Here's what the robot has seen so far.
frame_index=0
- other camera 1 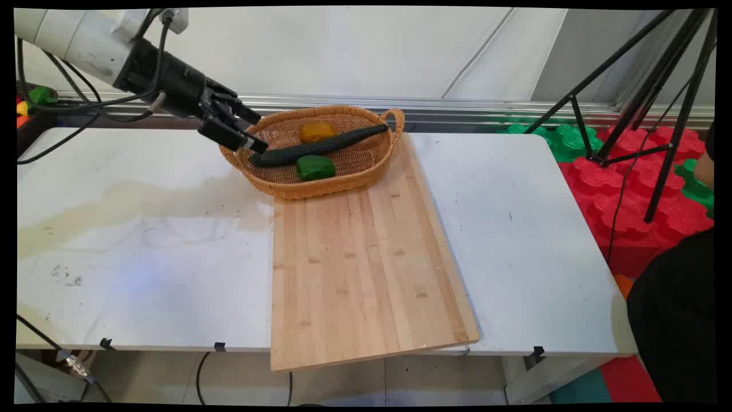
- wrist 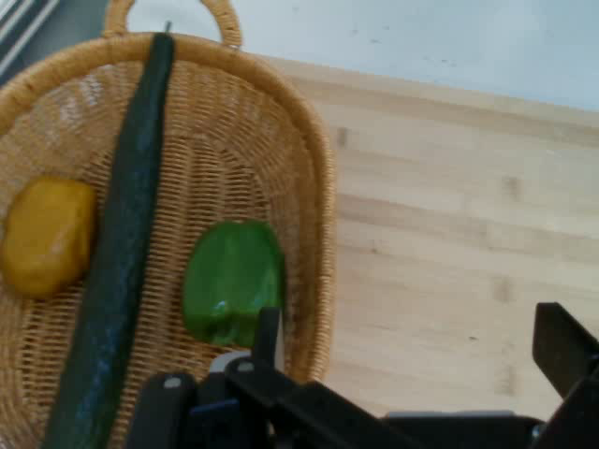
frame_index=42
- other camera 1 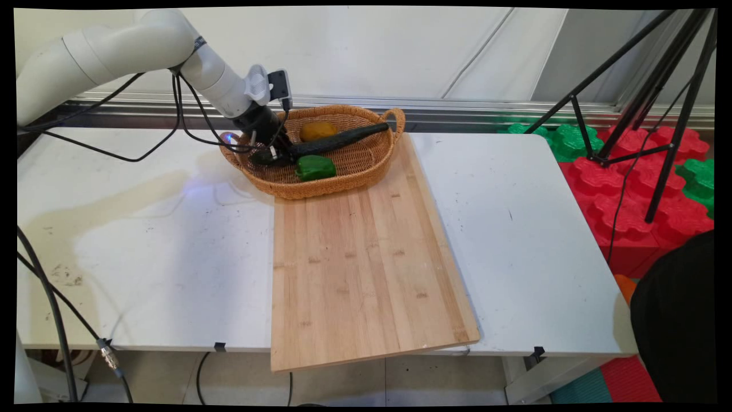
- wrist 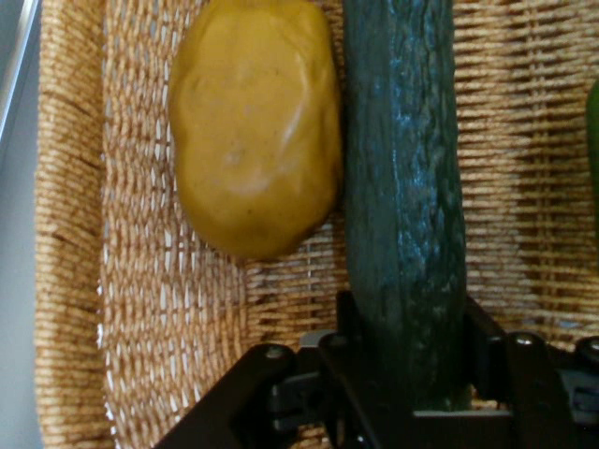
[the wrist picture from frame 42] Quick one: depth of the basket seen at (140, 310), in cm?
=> 19.9 cm
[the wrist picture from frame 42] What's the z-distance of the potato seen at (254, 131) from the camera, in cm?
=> 17.0 cm
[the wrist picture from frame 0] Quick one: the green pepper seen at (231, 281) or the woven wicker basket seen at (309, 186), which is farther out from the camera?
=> the woven wicker basket
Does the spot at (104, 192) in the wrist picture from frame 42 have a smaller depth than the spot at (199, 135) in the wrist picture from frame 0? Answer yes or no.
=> yes
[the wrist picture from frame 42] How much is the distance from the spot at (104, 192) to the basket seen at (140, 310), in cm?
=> 4.3 cm
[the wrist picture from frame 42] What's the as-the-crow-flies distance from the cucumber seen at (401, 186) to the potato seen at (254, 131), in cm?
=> 4.8 cm
